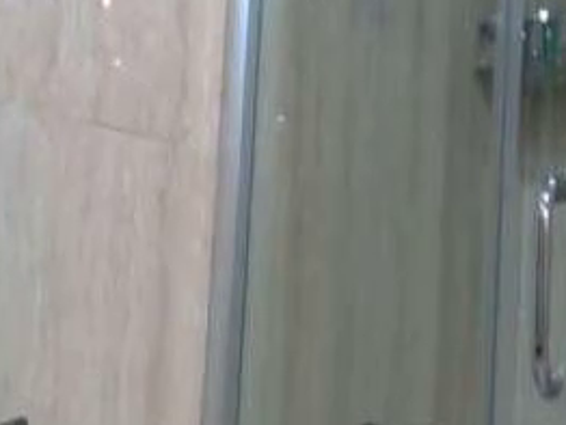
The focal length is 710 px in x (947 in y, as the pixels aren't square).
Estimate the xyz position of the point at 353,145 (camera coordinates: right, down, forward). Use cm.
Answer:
(7.9, -6.1, 86.8)

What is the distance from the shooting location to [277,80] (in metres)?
0.968

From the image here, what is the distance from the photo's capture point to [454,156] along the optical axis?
773 millimetres

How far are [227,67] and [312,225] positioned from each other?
0.705 ft

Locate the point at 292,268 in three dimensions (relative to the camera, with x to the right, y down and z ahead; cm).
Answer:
(0.7, 5.3, 91.6)

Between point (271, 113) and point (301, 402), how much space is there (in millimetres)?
293

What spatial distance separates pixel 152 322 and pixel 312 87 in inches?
12.14

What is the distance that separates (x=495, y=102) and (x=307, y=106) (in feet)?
0.845

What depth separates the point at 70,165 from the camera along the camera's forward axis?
0.811 meters

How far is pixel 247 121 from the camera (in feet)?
3.205

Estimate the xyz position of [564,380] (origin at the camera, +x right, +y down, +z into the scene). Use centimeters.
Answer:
(25.3, 11.6, 69.9)

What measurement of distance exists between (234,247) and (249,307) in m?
0.065

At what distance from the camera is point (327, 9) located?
3.030 ft

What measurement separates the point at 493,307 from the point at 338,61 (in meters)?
0.305

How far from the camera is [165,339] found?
35.73 inches

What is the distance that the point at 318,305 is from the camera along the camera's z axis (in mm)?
881

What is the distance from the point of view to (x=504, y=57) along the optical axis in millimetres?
740

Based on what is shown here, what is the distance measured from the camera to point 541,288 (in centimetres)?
69.1

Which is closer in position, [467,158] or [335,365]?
[467,158]
